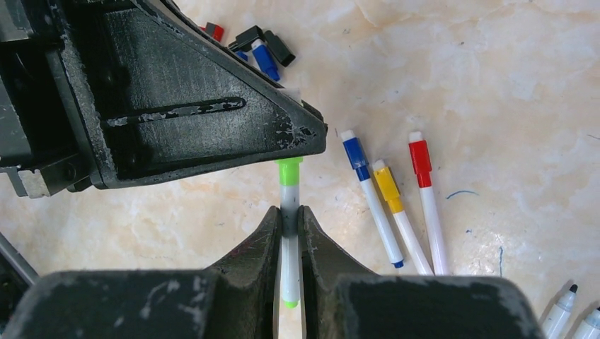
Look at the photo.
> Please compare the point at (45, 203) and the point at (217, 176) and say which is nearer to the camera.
the point at (217, 176)
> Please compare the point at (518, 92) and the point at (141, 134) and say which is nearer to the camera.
the point at (141, 134)
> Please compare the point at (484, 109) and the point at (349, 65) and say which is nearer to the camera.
the point at (484, 109)
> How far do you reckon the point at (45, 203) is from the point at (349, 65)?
roughly 44.3 cm
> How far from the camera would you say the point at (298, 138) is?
12.2 cm.
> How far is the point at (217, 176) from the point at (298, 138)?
My estimate is 19.8 cm.
